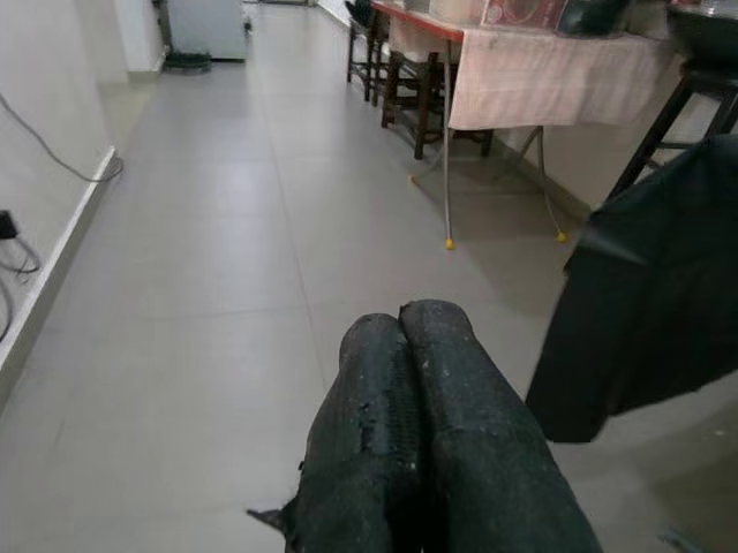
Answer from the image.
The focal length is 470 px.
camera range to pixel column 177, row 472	0.852 metres
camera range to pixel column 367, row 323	0.089 metres
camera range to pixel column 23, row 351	1.006 metres
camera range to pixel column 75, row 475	0.841 metres
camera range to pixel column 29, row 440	0.883 metres
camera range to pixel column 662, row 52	1.091 metres
